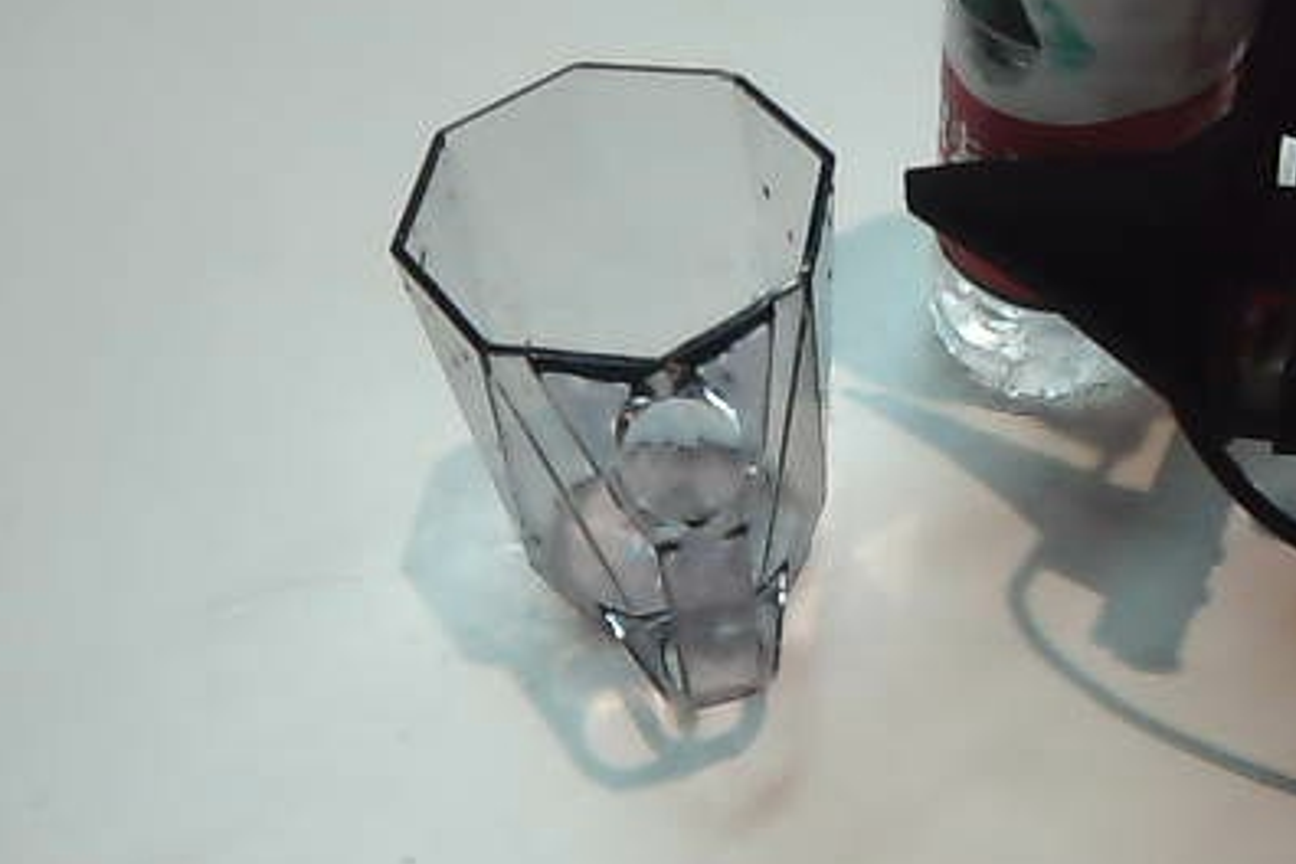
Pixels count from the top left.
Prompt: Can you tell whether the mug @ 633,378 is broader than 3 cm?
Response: yes

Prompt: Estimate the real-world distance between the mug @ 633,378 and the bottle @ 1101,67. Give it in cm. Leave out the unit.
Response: 11

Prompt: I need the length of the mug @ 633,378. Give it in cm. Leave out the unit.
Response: 12

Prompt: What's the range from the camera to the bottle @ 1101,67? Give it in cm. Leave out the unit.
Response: 28

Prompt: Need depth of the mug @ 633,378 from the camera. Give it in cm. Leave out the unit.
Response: 25

